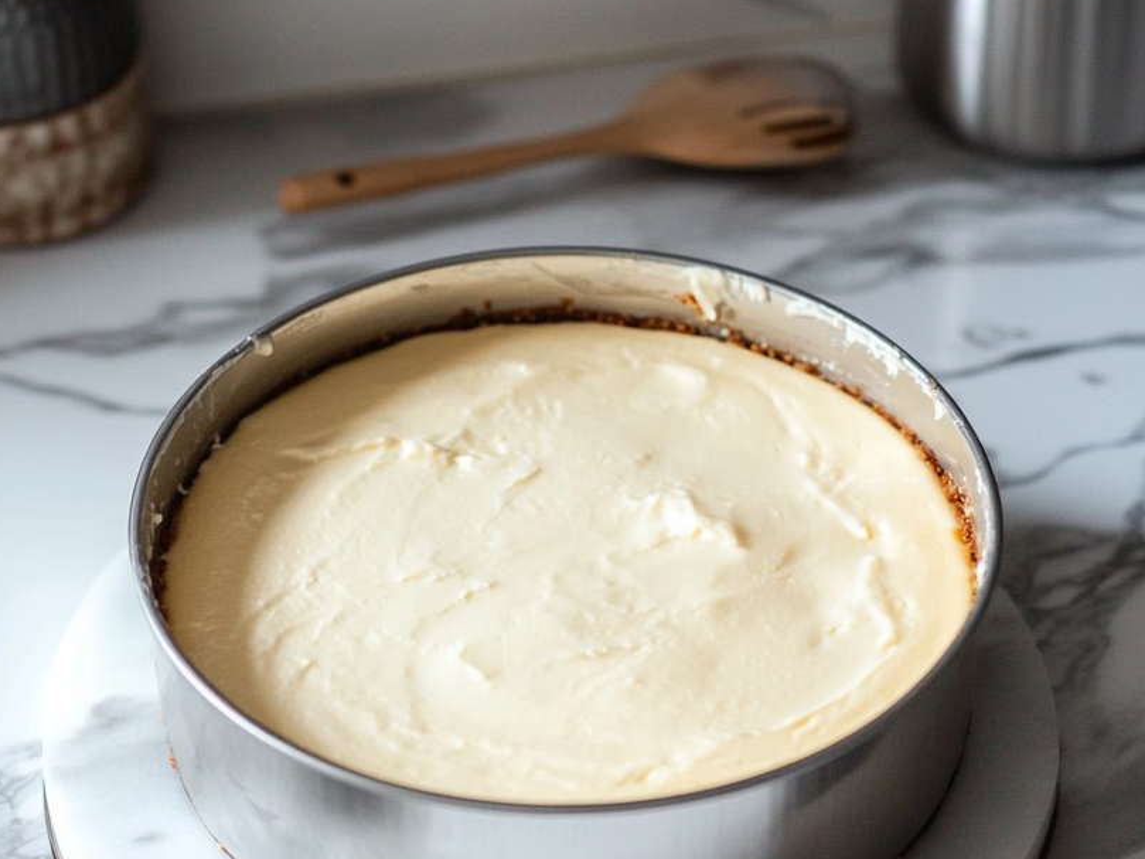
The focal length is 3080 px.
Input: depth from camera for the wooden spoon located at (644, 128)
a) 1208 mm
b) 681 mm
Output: a
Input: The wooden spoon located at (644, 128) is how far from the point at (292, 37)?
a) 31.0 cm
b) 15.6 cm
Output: b
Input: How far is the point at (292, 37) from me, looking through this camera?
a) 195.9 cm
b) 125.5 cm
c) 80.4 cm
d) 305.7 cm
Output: b
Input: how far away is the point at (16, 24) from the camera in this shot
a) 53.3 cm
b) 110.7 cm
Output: b
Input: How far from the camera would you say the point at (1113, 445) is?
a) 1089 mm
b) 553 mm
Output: a
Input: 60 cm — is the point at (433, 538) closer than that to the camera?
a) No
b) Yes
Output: a
